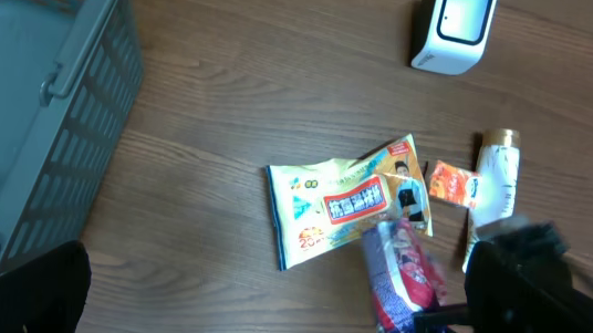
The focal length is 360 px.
The image puts the grey basket at (30, 56) at a depth of forty-six centimetres.
The real width of the small orange packet at (455, 183) is roughly five centimetres.
The distance from the camera to the small orange packet at (455, 183) is fifty-one centimetres.
The longest side of the small orange packet at (455, 183) is approximately seven centimetres.
distance from the grey basket at (30, 56) to the small orange packet at (455, 183) is roughly sixty centimetres
